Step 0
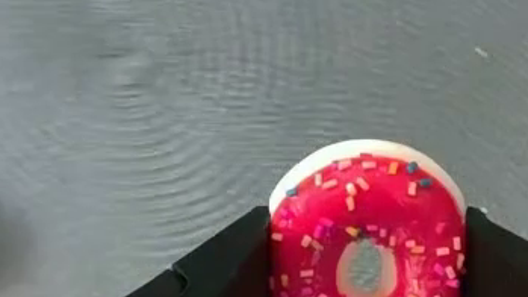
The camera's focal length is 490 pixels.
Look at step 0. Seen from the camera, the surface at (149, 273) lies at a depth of 22 centimetres.
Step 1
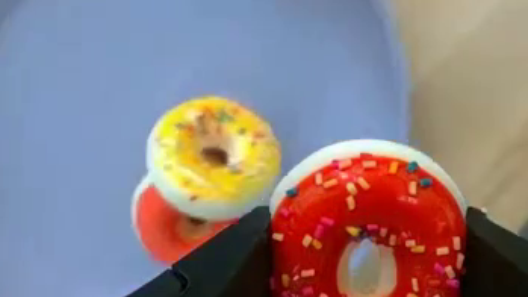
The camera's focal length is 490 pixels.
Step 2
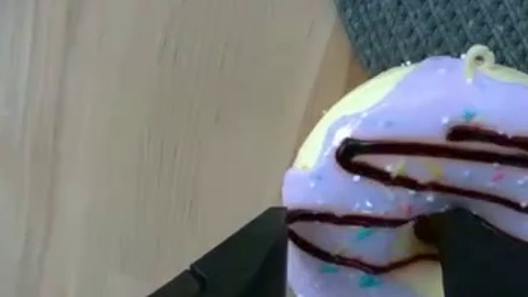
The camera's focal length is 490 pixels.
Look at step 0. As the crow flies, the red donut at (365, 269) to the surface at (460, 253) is 2 centimetres.
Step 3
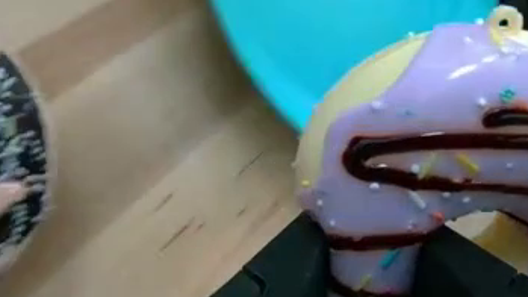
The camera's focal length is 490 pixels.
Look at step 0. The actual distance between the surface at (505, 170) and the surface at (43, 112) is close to 19 centimetres.
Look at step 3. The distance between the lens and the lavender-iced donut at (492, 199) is 8 centimetres.
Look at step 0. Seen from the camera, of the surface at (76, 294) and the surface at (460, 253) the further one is the surface at (76, 294).
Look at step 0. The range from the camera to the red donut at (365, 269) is 9 centimetres.
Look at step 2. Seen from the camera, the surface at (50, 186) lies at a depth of 16 centimetres.
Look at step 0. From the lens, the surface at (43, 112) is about 20 centimetres away.
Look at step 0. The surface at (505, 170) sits 19 centimetres from the camera.
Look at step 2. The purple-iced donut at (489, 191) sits 9 centimetres from the camera.
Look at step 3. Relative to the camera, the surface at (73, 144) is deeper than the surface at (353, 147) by 9 centimetres.
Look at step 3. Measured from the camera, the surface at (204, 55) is 20 centimetres away.
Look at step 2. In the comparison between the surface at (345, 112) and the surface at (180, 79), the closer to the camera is the surface at (345, 112).
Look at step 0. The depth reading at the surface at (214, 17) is 19 centimetres.
